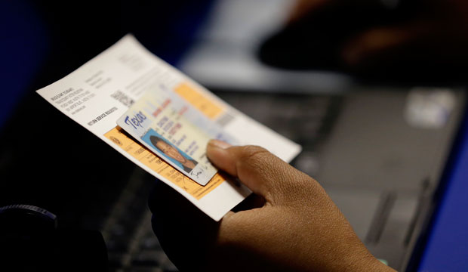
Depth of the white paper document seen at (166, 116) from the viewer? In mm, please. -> 341
